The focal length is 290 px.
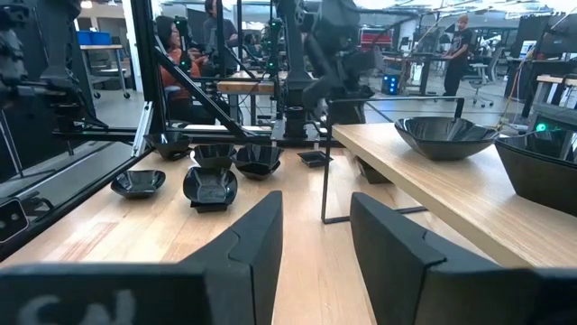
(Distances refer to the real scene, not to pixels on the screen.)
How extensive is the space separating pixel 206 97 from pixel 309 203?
0.490m

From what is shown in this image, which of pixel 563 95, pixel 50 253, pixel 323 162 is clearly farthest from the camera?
pixel 563 95

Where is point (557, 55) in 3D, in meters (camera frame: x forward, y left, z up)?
(3.472, -3.212, 1.266)

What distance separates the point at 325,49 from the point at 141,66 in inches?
21.25

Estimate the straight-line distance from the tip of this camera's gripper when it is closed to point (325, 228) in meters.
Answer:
0.355

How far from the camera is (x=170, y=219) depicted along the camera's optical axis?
1.530ft

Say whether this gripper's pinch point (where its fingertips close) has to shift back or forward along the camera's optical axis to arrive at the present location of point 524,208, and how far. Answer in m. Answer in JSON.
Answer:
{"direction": "forward", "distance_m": 0.090}

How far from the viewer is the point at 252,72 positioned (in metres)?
2.760

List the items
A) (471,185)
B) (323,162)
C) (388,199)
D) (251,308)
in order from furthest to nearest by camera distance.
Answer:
(323,162) → (388,199) → (471,185) → (251,308)

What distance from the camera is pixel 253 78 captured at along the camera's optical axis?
261.5 centimetres

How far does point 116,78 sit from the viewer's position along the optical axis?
16.207ft

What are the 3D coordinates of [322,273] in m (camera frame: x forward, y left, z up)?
(0.361, -0.042, -0.138)

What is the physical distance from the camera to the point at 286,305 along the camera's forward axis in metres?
0.315

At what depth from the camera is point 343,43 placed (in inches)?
19.17

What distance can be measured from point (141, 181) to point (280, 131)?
1.441 feet

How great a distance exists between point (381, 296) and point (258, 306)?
0.034m

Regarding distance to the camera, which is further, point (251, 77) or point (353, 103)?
point (251, 77)

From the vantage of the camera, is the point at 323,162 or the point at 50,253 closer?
the point at 50,253

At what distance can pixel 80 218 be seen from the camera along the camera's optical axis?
1.535ft

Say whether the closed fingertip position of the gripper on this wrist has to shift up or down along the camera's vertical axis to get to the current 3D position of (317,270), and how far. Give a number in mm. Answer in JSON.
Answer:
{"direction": "down", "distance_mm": 117}

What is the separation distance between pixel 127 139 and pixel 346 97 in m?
0.732

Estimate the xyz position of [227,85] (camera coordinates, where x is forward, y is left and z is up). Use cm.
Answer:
(247.1, 51.4, 64.4)

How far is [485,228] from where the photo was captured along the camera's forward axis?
0.566 feet

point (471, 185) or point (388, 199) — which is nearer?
point (471, 185)

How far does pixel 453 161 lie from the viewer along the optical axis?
0.290m

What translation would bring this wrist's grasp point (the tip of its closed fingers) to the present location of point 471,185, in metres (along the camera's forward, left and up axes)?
(0.121, -0.134, 0.000)

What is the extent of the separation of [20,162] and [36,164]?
0.154 metres
